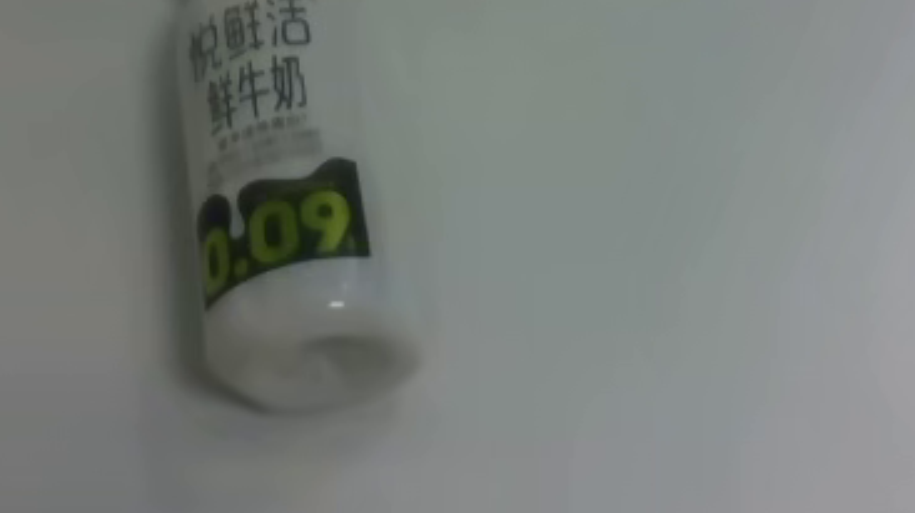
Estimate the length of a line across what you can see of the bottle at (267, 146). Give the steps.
Physical span ≈ 4.6 cm
Edge pixels: (187, 159), (362, 131)
Span in pixels = √((362 − 187)² + (159 − 131)²) = 177 px
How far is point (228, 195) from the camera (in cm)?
37.2
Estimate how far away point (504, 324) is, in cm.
40.4
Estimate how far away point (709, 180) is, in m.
0.430
